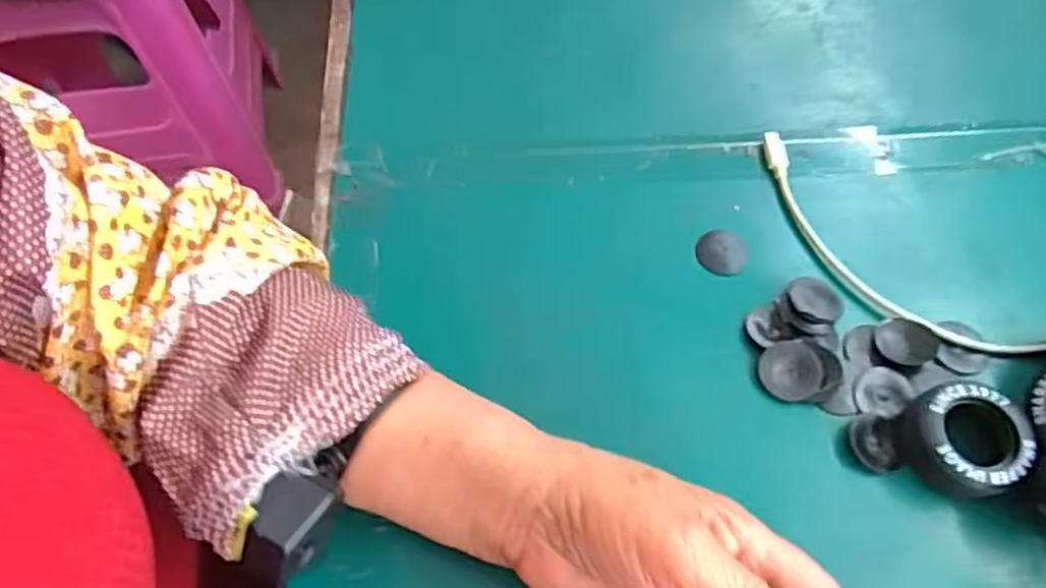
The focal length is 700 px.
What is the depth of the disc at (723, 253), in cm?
37.0
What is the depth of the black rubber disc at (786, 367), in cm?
33.4
